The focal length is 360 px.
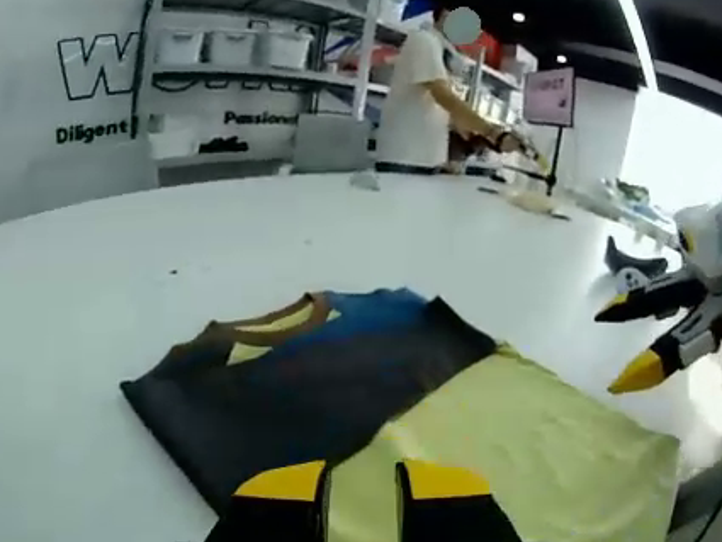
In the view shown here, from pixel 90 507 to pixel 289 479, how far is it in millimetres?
179

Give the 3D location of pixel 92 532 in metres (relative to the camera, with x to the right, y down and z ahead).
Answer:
(-0.163, 0.150, 0.125)

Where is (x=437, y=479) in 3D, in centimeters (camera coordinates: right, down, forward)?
(2.0, 5.3, 7.9)

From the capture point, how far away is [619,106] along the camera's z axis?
350.0 centimetres

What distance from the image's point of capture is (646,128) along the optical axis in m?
3.353

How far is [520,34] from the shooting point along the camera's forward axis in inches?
134.71

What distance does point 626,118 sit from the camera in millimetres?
3493

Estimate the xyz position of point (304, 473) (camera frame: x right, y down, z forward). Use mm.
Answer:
(-17, 58, 92)

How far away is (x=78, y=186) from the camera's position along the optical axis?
0.815 metres

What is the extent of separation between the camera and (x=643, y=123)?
3.364 m

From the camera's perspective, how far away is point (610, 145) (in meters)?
3.719

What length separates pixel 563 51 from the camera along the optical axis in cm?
344.9

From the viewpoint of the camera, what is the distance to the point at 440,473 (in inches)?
3.24
